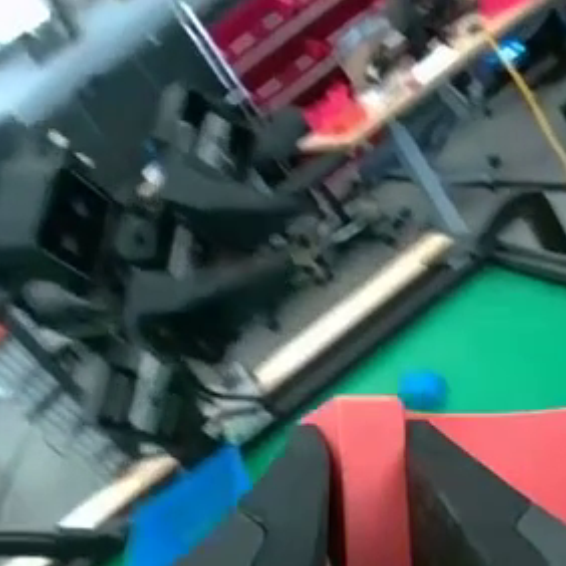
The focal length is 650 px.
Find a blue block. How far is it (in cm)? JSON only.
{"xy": [175, 518], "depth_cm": 55.7}
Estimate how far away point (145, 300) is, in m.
0.288
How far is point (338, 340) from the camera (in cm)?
69.9
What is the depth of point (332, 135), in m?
2.376
